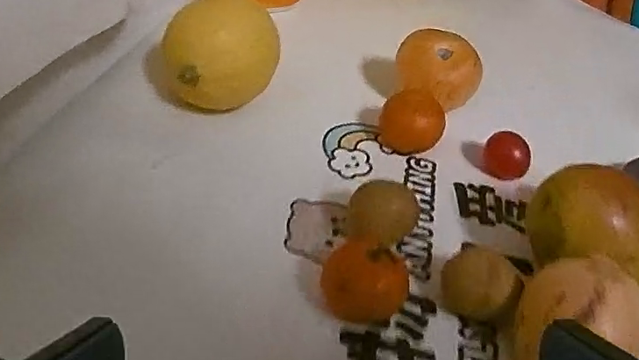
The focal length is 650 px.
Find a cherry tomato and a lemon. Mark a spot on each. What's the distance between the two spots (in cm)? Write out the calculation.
Cherry tomato: pixel (508, 154), depth ≈ 31.0 cm
Lemon: pixel (220, 46), depth ≈ 28.5 cm
Offset across the image ≈ 14.4 cm
Depth offset = 31.0 - 28.5 = 2.5 cm
Distance = √(offset across the image² + depth offset²) = √(14.4² + 2.5²) = 14.6 cm
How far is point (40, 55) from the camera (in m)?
0.234
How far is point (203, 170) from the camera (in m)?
0.271
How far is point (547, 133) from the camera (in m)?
0.370
